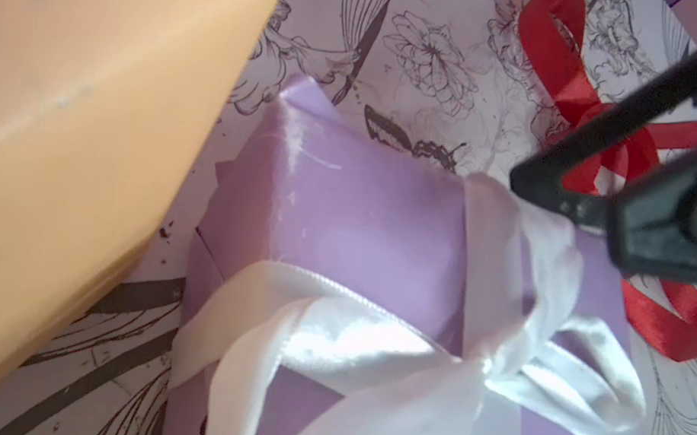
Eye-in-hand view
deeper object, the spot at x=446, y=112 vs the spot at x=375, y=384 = The spot at x=446, y=112
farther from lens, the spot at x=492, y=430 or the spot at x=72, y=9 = The spot at x=492, y=430
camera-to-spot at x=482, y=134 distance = 12.5 inches
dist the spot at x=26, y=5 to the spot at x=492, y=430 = 4.7 inches
